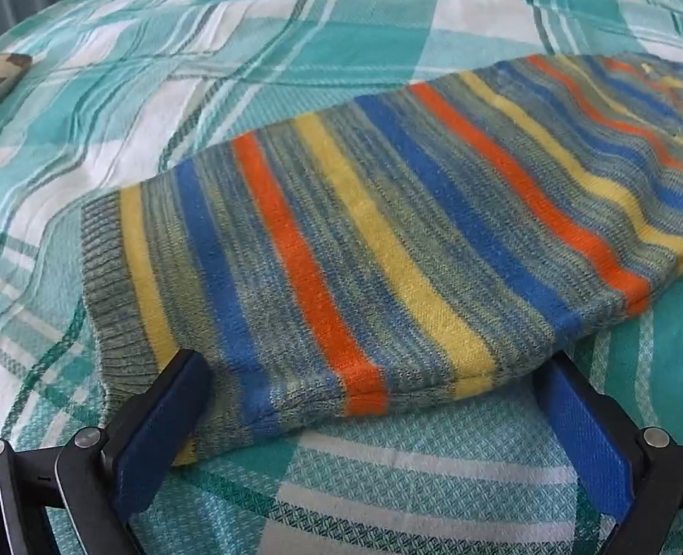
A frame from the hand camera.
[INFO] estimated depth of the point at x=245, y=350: 100 millimetres
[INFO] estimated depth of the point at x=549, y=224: 108 millimetres
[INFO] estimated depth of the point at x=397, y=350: 94 millimetres
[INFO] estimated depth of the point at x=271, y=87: 170 millimetres
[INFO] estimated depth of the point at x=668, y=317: 89 millimetres
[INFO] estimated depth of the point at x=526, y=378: 93 millimetres
